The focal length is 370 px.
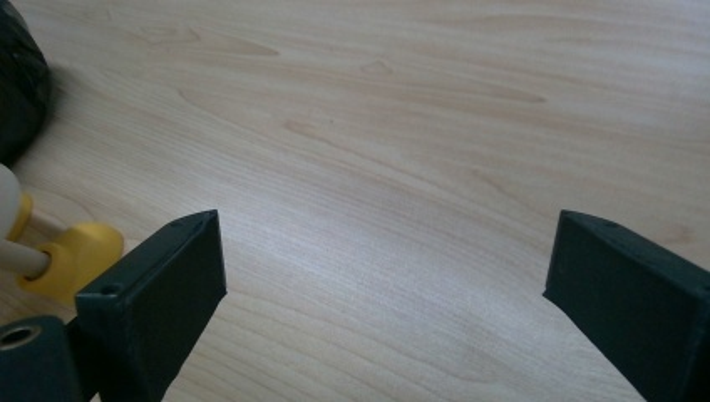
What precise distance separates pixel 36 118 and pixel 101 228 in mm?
119

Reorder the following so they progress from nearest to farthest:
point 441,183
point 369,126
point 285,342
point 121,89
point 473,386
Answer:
point 473,386
point 285,342
point 441,183
point 369,126
point 121,89

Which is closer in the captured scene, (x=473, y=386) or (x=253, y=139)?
(x=473, y=386)

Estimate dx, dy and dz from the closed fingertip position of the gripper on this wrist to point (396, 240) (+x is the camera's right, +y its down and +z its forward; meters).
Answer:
(0.012, 0.014, 0.072)

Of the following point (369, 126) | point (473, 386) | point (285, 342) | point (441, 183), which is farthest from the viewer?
point (369, 126)

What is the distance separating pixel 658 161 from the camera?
0.180 m

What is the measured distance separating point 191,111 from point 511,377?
24.2 centimetres

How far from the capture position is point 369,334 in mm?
168

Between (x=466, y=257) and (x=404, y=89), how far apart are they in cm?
11.1

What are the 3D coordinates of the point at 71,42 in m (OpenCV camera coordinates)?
(-0.239, -0.133, 0.305)

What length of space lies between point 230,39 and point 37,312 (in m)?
0.214

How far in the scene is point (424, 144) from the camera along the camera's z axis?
0.206m

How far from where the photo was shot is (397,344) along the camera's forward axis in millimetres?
164

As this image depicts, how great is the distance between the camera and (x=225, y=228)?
20.4 centimetres

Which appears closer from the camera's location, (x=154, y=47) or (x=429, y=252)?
(x=429, y=252)

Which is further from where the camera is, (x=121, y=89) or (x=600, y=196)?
(x=121, y=89)

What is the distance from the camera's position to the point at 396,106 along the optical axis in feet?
0.725

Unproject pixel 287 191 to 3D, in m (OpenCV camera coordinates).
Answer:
(-0.038, -0.005, 0.207)

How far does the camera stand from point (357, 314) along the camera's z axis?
0.173 metres

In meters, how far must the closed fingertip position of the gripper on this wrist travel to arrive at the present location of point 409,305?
0.074

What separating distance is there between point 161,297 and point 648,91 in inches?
9.79

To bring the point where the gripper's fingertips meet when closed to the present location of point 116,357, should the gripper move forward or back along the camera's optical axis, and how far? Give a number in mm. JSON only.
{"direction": "back", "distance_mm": 53}

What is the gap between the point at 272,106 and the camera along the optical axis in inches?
9.33

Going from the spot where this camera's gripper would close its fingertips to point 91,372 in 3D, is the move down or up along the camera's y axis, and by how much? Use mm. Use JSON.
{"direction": "down", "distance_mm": 22}

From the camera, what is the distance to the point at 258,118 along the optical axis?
23.4 cm

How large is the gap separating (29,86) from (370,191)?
24.3 centimetres

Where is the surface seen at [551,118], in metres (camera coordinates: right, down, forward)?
(0.109, -0.046, 0.200)
